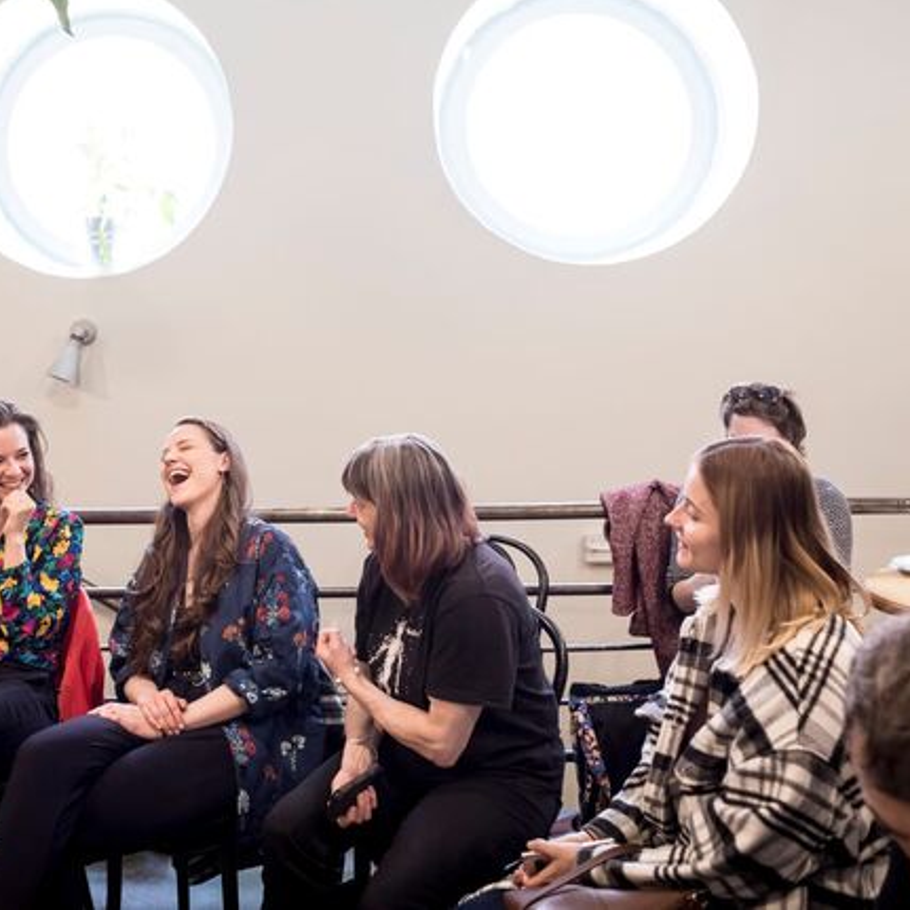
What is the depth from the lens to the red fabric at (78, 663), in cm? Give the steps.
Opposite edges: (83, 588), (72, 719)
Real size parallel to the image plane ≈ 30.9 cm
Size in pixels = √((83 − 72)² + (719 − 588)²) = 131 px
Focal length ≈ 1190 px
Distance = focal length × real size / size in pixels = 1190 × 30.9 / 131 = 280.7 cm
